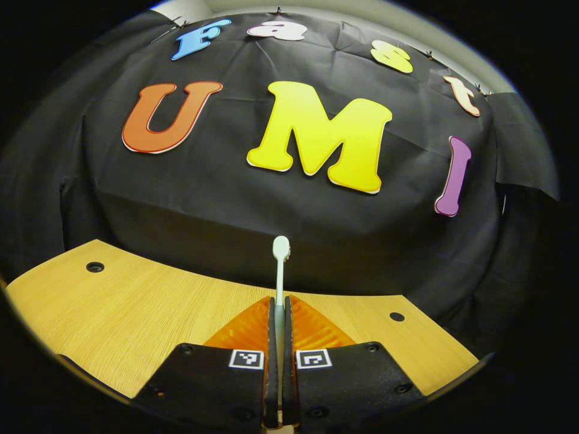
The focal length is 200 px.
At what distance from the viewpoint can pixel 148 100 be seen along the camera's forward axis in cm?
34.0

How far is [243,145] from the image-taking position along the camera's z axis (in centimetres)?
39.6

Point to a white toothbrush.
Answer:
(280, 264)

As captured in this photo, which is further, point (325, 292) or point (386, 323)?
point (325, 292)

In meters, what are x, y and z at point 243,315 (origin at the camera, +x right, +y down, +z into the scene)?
(-0.030, 0.075, 0.110)

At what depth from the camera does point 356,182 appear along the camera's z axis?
427mm

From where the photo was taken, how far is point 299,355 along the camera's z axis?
6.2cm

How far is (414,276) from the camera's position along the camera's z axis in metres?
0.502

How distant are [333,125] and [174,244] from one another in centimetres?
50.1

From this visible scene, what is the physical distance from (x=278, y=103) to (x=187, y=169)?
0.916 feet

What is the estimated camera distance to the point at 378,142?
1.371ft

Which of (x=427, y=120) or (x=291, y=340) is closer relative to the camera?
(x=291, y=340)

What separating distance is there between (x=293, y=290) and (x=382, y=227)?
29.7cm

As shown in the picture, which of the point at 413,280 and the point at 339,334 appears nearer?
the point at 339,334

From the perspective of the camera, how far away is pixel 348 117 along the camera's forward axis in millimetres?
403

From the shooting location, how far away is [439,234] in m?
0.469

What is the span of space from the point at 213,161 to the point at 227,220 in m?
0.155

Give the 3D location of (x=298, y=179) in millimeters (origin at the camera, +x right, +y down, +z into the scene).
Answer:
(20, -93, 416)
